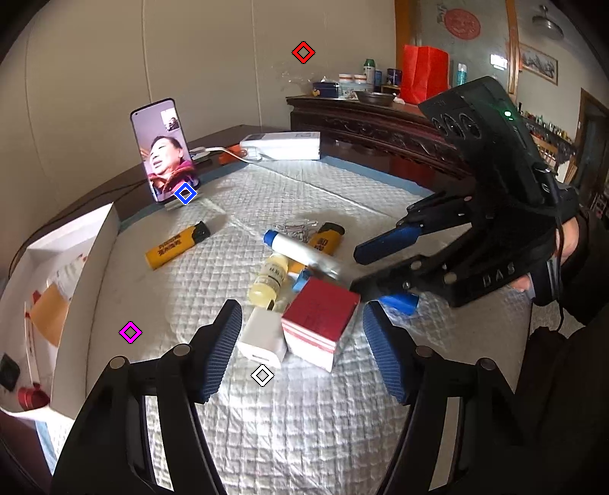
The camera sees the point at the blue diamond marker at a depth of 305 millimetres.
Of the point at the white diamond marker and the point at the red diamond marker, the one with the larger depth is the point at the red diamond marker.
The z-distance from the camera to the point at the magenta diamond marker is 154 millimetres.
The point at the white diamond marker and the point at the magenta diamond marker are 125 millimetres apart.
